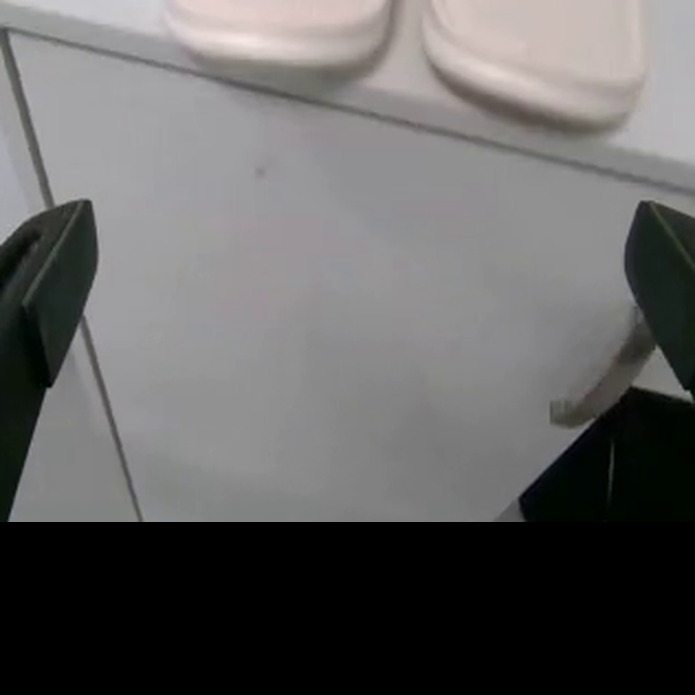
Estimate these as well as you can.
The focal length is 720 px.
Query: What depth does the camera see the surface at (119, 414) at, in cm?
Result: 47.6 centimeters
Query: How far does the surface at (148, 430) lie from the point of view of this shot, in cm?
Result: 48.8 centimeters
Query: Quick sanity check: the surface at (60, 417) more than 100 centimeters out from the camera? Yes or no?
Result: No
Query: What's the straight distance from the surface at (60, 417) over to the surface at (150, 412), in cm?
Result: 41.4 centimeters
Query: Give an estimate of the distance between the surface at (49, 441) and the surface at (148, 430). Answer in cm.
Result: 37.7 centimeters
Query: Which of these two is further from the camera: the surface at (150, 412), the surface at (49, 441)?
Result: The surface at (49, 441)
